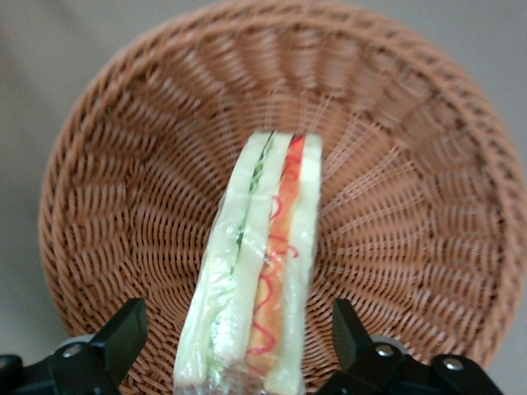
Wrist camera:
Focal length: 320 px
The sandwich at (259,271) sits 0.030 meters from the gripper's fingertips.
